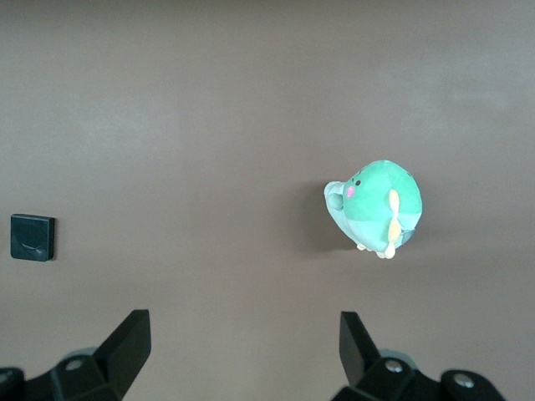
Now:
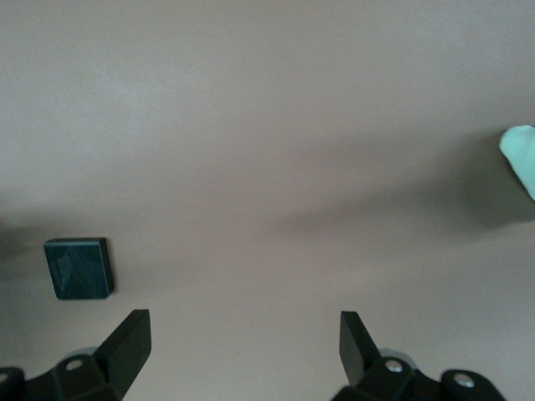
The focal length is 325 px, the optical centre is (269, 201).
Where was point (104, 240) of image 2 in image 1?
[54, 219]
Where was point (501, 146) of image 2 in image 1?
[325, 194]
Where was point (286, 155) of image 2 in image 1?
[182, 180]
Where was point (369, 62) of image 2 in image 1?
[240, 128]
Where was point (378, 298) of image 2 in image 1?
[239, 293]
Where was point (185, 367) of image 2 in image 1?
[94, 326]
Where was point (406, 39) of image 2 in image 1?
[264, 118]
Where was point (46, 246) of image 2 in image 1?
[12, 217]
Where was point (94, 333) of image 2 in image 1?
[32, 289]
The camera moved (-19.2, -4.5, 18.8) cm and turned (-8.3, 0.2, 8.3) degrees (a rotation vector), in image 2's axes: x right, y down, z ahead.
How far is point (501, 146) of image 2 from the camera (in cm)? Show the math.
In image 1: (325, 194)
Lens distortion: small
Without the rotation = (325, 194) rotated by (8.3, -0.2, -8.3) degrees = (320, 138)
Shift in x = 320 − 501 = -181 px
Pixels from centre = 320 − 269 = 51 px
Depth = (focal length × move right − pixels from centre × move ahead) / shift = (325 × (-19.2) − 51 × 18.8) / (-181) = (-6240 − 958.8) / (-181) = -7198.8 / (-181) = 39.8 cm
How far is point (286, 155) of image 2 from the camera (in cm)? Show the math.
In image 1: (182, 180)
Lens distortion: small
Without the rotation = (182, 180) rotated by (8.3, -0.2, -8.3) degrees = (174, 145)
Shift in x = 174 − 286 = -112 px
Pixels from centre = 174 − 269 = -95 px
Depth = (focal length × move right − pixels from centre × move ahead) / shift = (325 × (-19.2) − (-95) × 18.8) / (-112) = (-6240 − (-1786)) / (-112) = -4454 / (-112) = 39.8 cm
